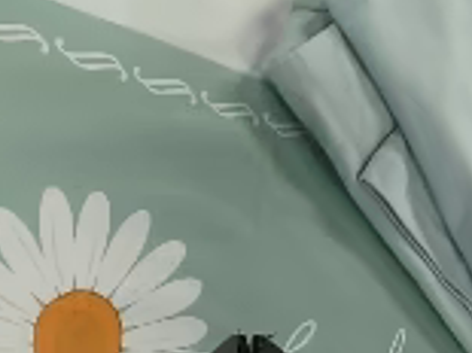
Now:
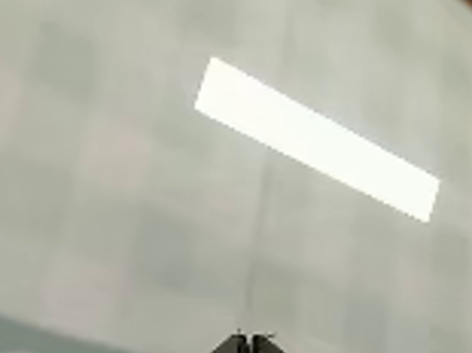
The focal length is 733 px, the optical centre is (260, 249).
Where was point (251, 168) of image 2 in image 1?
out of view
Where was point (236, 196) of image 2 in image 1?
out of view
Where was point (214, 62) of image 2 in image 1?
out of view
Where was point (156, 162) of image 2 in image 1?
out of view
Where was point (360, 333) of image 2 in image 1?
[410, 52]
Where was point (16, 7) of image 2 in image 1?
out of view
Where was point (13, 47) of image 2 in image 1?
out of view
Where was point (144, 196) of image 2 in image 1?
out of view
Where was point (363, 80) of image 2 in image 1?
out of view
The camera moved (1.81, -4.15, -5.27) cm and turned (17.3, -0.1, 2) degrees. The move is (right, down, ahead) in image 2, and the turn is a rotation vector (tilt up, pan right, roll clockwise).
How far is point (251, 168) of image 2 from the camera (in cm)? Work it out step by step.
In image 1: out of view, so can't triangulate
Depth by eye ~ 46.1 cm
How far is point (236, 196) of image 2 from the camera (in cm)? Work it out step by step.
In image 1: out of view, so can't triangulate
Depth by eye ~ 44.9 cm
